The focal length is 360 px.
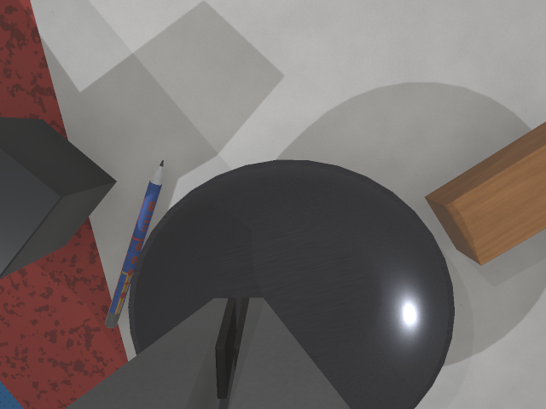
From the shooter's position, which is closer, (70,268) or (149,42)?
(149,42)

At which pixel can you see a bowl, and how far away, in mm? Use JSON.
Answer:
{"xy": [310, 273], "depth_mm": 221}

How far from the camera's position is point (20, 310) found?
23.6 cm

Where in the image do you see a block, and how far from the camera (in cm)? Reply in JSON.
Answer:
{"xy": [43, 191], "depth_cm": 16.2}

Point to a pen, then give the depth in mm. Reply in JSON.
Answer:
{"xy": [135, 247], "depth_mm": 217}

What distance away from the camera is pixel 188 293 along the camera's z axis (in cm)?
21.8

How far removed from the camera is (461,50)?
0.648ft

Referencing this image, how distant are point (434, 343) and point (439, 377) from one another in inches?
2.36

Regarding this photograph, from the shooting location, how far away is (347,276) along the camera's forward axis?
0.22 m

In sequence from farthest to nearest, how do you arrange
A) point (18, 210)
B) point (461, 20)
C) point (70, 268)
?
point (70, 268) → point (461, 20) → point (18, 210)

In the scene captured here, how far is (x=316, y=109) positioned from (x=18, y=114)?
176mm

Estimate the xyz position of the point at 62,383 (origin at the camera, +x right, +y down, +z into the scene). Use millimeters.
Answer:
(-146, 124, 246)

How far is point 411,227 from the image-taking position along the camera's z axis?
18.5 centimetres

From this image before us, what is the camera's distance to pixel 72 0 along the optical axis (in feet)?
0.65

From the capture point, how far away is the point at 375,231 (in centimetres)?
20.3

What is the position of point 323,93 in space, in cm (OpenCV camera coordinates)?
(2.9, -6.4, 20.4)

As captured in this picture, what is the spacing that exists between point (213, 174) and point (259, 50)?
7.5cm

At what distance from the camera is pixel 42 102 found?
210 mm

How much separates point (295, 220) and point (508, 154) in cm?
12.3
